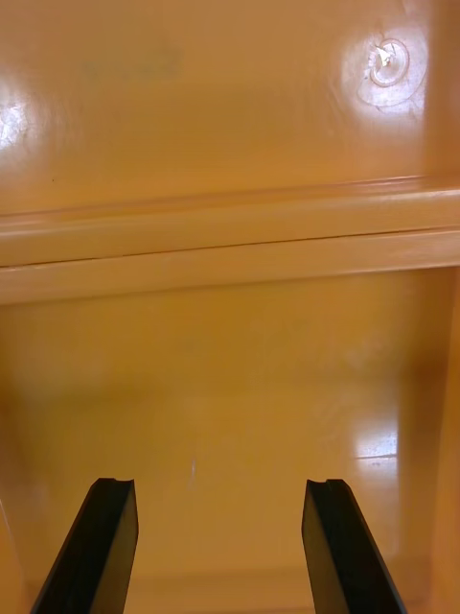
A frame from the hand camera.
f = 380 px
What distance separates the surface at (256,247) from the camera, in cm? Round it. ~15 cm
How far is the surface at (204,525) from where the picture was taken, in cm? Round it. ~27 cm
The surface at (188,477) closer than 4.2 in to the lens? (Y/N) N
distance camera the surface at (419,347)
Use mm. ~231 mm
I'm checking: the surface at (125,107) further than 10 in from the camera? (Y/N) N
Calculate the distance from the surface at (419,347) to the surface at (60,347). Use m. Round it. ~0.22 m
